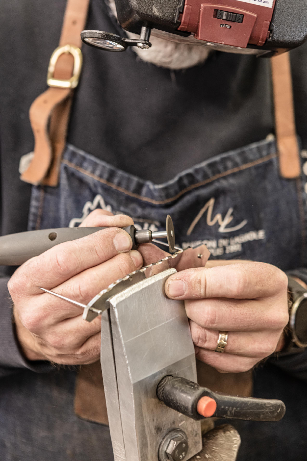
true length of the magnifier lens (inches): 1.1
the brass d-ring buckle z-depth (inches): 22.6
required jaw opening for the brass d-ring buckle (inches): 1.7
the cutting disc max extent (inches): 1.1
